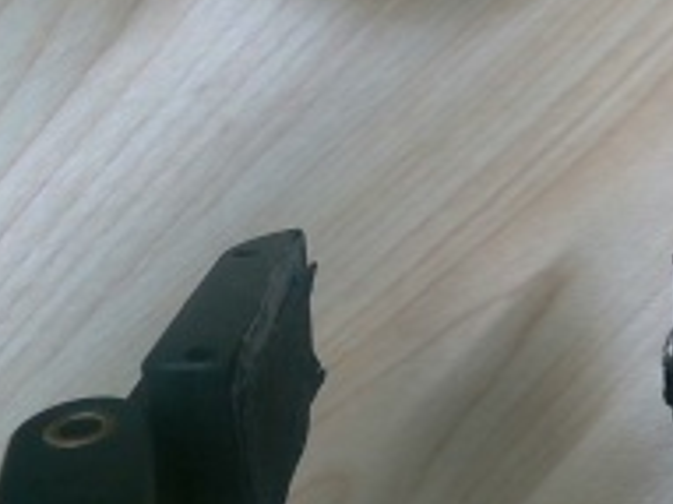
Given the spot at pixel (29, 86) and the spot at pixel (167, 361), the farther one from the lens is the spot at pixel (29, 86).
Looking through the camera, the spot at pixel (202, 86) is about 139 mm away.
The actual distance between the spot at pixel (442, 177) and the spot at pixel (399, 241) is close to 13 mm.
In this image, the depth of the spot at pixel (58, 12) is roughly 144 mm.
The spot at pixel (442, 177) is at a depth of 132 mm.
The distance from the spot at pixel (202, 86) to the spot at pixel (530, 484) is 88 mm.
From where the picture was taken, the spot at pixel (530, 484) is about 123 mm away.
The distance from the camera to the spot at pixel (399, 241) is 131 mm.
